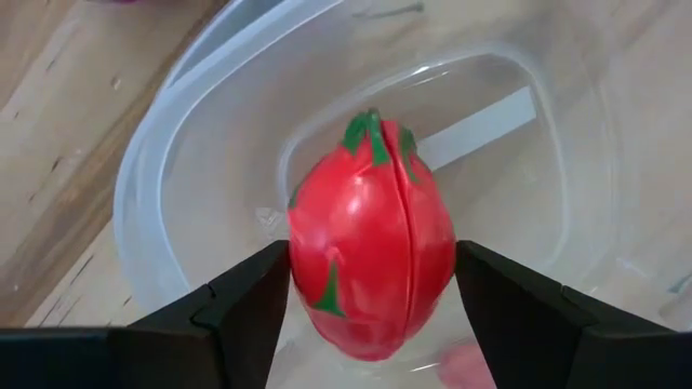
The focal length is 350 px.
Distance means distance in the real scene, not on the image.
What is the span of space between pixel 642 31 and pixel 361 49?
0.099 metres

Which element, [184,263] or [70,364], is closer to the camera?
[70,364]

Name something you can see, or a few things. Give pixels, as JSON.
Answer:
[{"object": "clear plastic tub", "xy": [163, 162]}]

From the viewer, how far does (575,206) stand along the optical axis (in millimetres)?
146

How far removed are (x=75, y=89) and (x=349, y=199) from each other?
9.5 cm

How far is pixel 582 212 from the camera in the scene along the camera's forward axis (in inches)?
5.80

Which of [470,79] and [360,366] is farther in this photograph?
[360,366]

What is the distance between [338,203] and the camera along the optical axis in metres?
0.089

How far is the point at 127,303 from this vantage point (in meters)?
0.141

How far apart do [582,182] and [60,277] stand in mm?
210

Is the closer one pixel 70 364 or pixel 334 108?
pixel 70 364

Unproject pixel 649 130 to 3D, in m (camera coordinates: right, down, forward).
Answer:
(0.118, -0.026, 0.136)

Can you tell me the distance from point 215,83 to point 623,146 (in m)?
0.155

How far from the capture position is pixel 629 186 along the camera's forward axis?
0.476 ft

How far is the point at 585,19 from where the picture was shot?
117mm

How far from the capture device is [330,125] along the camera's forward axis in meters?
0.121

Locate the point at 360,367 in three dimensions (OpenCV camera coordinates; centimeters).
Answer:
(0.6, 8.2, 16.8)

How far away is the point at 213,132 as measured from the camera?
11.8 cm
